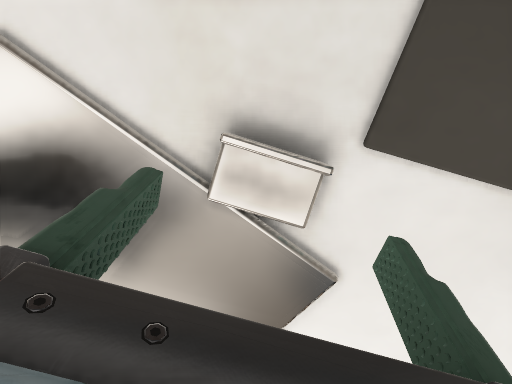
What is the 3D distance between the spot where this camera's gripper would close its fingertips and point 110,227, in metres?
0.07

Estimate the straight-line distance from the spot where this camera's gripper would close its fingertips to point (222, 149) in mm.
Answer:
121

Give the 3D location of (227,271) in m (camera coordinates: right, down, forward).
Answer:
(-0.028, 0.079, 0.310)

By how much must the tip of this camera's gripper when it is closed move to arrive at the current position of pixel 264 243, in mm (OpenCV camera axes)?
(0, 34, 141)

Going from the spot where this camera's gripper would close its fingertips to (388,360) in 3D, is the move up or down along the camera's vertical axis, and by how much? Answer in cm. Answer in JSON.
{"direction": "down", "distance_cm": 2.1}

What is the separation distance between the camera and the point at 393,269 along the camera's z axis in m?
0.14

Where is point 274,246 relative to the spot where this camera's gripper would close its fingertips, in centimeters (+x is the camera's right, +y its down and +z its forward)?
(1.0, 3.7, 14.2)

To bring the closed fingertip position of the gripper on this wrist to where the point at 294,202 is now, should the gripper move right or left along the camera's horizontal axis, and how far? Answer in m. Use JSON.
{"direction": "right", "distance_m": 0.025}

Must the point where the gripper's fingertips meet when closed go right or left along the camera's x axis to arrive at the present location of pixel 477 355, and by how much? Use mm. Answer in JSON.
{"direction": "right", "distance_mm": 56}

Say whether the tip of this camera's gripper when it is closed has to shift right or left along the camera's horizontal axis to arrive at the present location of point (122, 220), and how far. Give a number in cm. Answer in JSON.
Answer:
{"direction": "left", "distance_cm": 5.5}

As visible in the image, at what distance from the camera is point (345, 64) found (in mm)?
237

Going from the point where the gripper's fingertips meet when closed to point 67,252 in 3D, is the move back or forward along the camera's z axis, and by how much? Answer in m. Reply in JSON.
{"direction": "back", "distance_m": 0.067}

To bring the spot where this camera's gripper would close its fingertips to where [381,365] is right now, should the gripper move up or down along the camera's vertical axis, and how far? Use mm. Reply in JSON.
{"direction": "down", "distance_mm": 21}

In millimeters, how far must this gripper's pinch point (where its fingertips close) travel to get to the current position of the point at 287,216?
116

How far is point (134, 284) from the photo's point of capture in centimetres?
32.6

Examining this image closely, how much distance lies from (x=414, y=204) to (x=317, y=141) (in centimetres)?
10.6

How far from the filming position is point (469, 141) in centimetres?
24.5

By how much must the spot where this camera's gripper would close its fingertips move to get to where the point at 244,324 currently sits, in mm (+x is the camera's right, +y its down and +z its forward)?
(-10, 13, -90)

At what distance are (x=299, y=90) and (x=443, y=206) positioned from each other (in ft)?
0.54

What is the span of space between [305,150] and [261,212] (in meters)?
0.07
